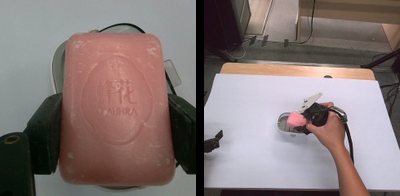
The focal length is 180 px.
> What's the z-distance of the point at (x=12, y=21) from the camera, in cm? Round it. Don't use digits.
Twenty-three centimetres.
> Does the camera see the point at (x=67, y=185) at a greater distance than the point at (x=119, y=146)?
Yes.
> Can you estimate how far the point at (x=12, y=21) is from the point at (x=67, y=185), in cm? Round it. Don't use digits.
Twenty-one centimetres.
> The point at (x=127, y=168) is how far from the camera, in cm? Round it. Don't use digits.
Seven centimetres.
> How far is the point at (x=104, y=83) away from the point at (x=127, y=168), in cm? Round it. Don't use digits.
Four centimetres.
